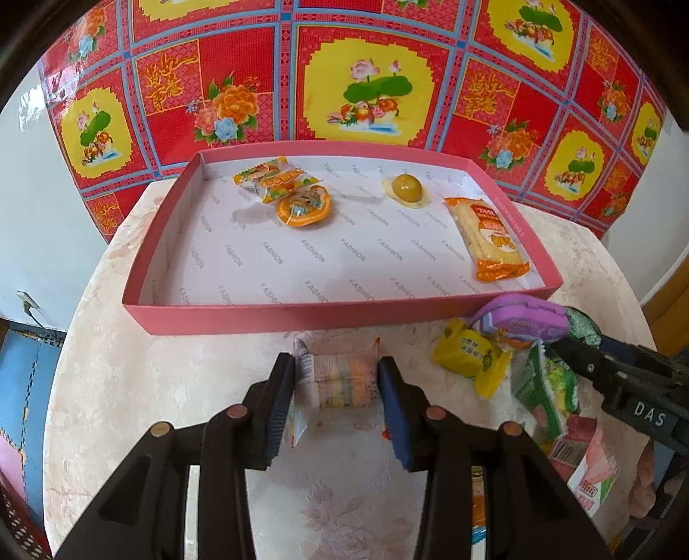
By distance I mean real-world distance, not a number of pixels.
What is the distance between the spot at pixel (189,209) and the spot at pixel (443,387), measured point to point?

223mm

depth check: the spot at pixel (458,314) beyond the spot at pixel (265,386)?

yes

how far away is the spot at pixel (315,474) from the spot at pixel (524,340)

127mm

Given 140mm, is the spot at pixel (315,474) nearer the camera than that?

yes

